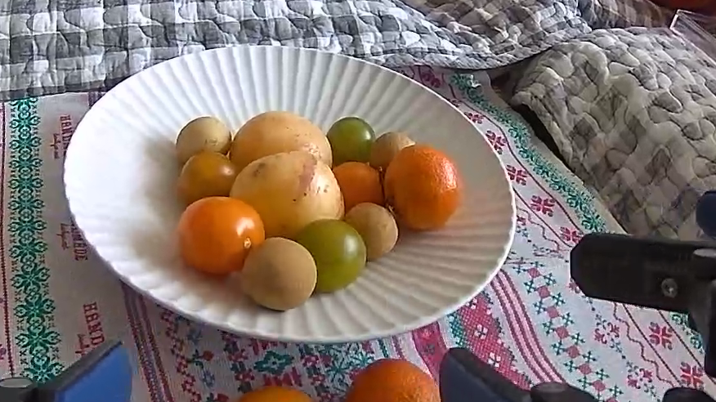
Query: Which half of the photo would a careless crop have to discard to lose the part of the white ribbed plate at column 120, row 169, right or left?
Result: Left
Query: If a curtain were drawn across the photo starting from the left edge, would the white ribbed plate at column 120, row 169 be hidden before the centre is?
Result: Yes
